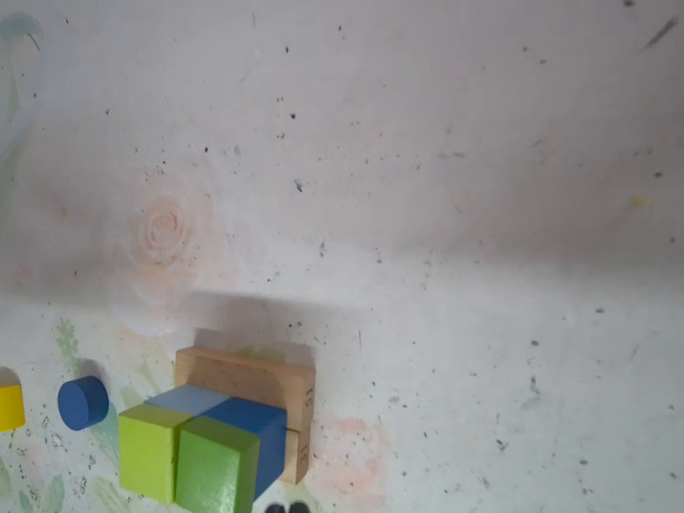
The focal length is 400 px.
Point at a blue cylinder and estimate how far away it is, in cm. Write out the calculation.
Pixel: (81, 400)
Opposite edges: (58, 410), (108, 395)
Span in the image = sqrt((108 - 58)^2 + (410 - 395)^2) = 52 px
Real span: about 3.2 cm
Depth = focal length * real span / span in the image = 400 * 3.2 / 52 = 24.6 cm
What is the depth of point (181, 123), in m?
0.22
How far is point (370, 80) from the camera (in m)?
0.17
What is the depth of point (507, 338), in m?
0.15
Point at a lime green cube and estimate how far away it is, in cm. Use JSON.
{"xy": [149, 424], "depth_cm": 16.1}
